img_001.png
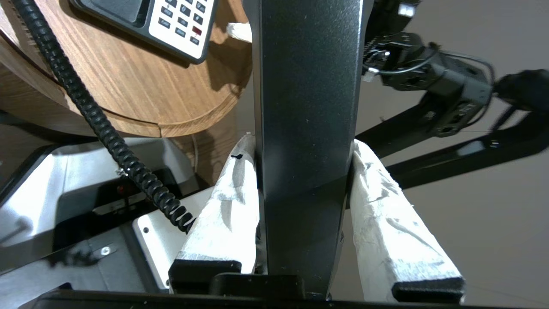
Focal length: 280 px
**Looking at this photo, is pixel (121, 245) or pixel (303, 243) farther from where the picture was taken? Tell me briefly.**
The more distant is pixel (121, 245).

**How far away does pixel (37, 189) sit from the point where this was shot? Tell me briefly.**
Around 512 mm.

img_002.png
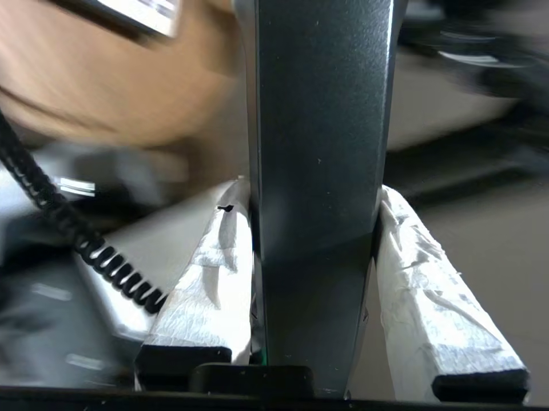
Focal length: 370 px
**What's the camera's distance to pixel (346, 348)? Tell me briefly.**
Maybe 153 mm.

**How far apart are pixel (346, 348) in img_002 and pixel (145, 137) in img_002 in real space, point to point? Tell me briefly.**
My estimate is 299 mm.

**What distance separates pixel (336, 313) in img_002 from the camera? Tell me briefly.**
Maybe 145 mm.

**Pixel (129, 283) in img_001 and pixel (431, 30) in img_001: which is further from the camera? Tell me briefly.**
Pixel (431, 30) in img_001, I'd say.

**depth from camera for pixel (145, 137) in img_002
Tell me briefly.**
I'd say 373 mm.

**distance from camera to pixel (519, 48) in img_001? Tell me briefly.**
Close to 749 mm.

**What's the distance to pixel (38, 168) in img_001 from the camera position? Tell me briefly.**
Approximately 517 mm.

